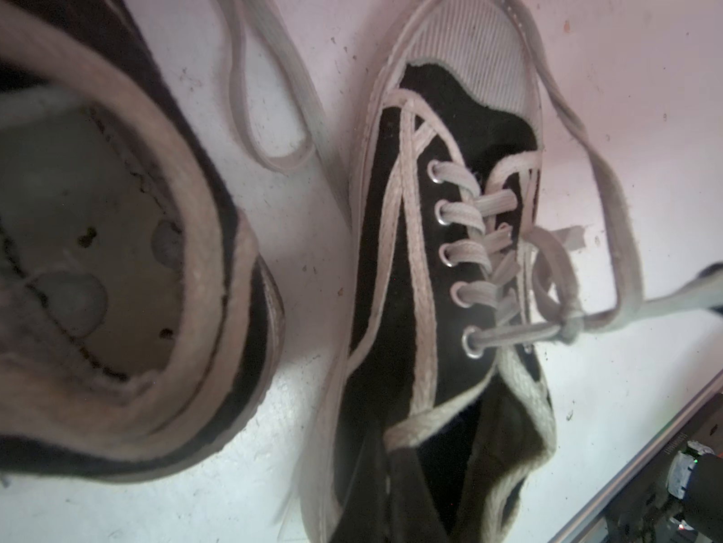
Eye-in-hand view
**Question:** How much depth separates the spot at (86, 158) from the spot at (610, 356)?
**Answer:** 12.8 cm.

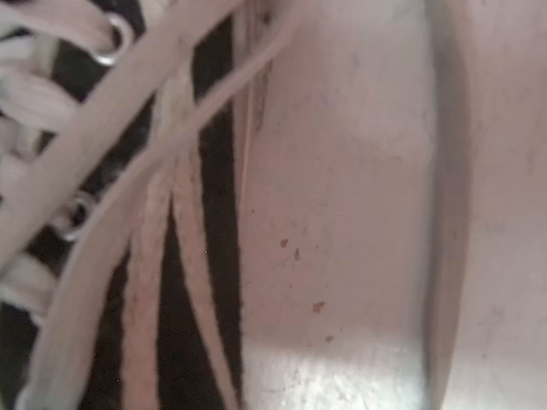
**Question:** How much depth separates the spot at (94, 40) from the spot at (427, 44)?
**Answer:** 4.3 cm.

